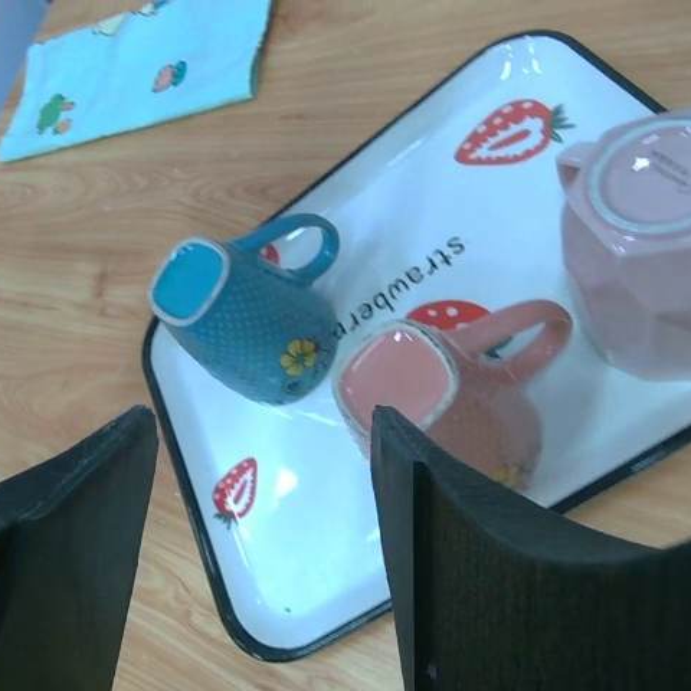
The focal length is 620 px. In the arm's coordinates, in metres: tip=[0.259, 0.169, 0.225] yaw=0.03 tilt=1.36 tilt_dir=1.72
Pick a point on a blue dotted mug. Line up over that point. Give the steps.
Blue dotted mug: pixel (239, 308)
Where the gripper would land: (479, 542)
Error right in the image ≈ -0.088 m
Error up in the image ≈ 0.112 m
Image right, in the arm's axes = (cos(yaw), sin(yaw)) = (cos(0.03), sin(0.03)) = (1.000, 0.030)
Image up, in the arm's axes = (-sin(yaw), cos(yaw)) = (-0.030, 1.000)
Move = error right × image right + error up × image up = -0.088 × (1.000, 0.030) + 0.112 × (-0.030, 1.000) = (-0.091, 0.109) m
Target = tip + move = (0.259, 0.169) + (-0.091, 0.109) = (0.168, 0.278) m
Distance to move = √((-0.091)² + 0.109²) = 0.142 m
Lined up already (within 0.02 m)? 0.142 ≥ 0.02, so no
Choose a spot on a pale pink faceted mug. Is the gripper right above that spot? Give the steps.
Pale pink faceted mug: pixel (675, 208)
Where the gripper would land: (479, 542)
Error right in the image ≈ 0.108 m
Error up in the image ≈ 0.087 m
Image right, in the arm's axes = (cos(yaw), sin(yaw)) = (cos(0.03), sin(0.03)) = (1.000, 0.030)
Image up, in the arm's axes = (-sin(yaw), cos(yaw)) = (-0.030, 1.000)
Move = error right × image right + error up × image up = 0.108 × (1.000, 0.030) + 0.087 × (-0.030, 1.000) = (0.105, 0.090) m
Target = tip + move = (0.259, 0.169) + (0.105, 0.090) = (0.364, 0.259) m
Distance to move = √(0.105² + 0.090²) = 0.138 m
Lined up (within 0.02 m)? 0.138 ≥ 0.02, so no
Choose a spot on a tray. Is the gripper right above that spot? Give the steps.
Tray: pixel (446, 223)
Where the gripper would land: (479, 542)
Error right in the image ≈ 0.007 m, after correcting for the viewing angle (in raw pixels, the point is left of the landing spot)
Error up in the image ≈ 0.189 m
Image right, in the arm's axes = (cos(yaw), sin(yaw)) = (cos(0.03), sin(0.03)) = (1.000, 0.030)
Image up, in the arm's axes = (-sin(yaw), cos(yaw)) = (-0.030, 1.000)
Move = error right × image right + error up × image up = 0.007 × (1.000, 0.030) + 0.189 × (-0.030, 1.000) = (0.001, 0.189) m
Target = tip + move = (0.259, 0.169) + (0.001, 0.189) = (0.260, 0.358) m
Distance to move = √(0.001² + 0.189²) = 0.189 m
Lined up (within 0.02 m)? 0.189 ≥ 0.02, so no
